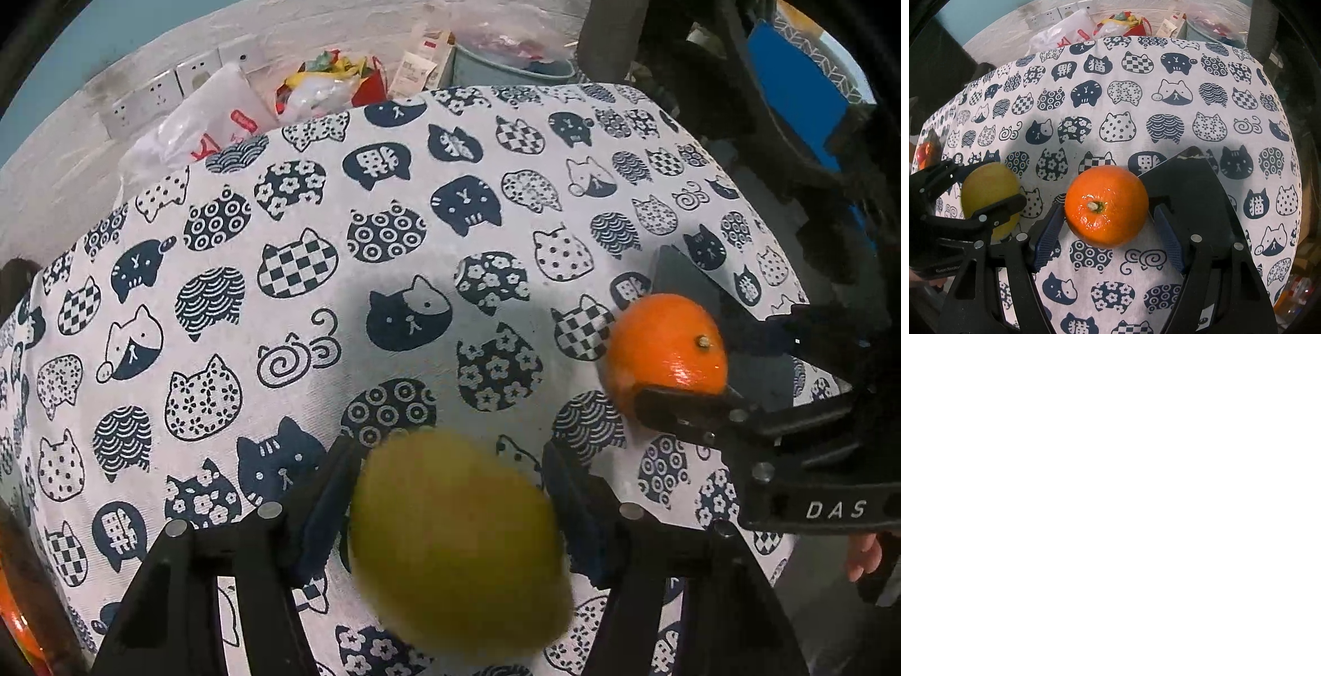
Distance, the dark flat slab at (1192, 185) to the surface at (1104, 219) in centimetres? No need to be exact.
Answer:
9
Checking: how far is the dark flat slab at (1192, 185) from my camera right now in centimetres? No need to be exact.
Answer:
13
How far is the surface at (1168, 270) from me, looking through this camera in centimetres? No need to be exact.
Answer:
12
Say the depth of the surface at (1037, 165). In centimetres, please. No need to be exact.
Answer:
17
For my depth test, please say which of the surface at (1185, 145) and the surface at (1104, 219) is the farther object.
Answer:
surface at (1185, 145)
Tell me which of the surface at (1071, 243) and the surface at (1113, 173) is more distant from the lens.
Answer:
surface at (1071, 243)
Where along the depth axis is the surface at (1201, 174), counting from the camera in centimetres? No need to be exact.
Answer:
13
What is the distance between the surface at (1113, 173) and the surface at (1071, 243), measured point to point in centimetres? No need to be exact.
Answer:
9
